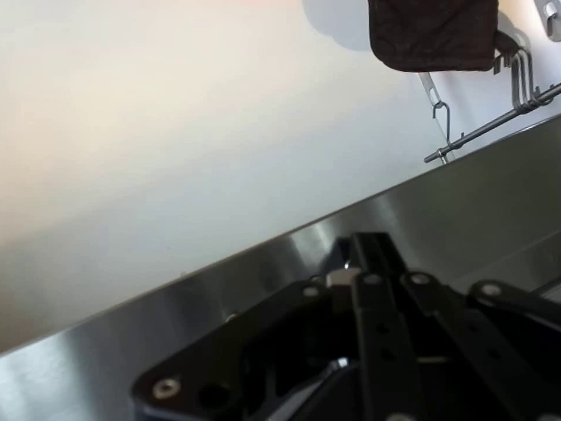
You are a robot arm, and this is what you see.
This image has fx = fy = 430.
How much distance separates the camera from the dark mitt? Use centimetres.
Approximately 49.0 cm
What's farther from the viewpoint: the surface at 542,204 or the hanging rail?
The hanging rail
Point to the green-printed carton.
I can't spot any green-printed carton.
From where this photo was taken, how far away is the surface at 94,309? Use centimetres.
Approximately 58.3 cm
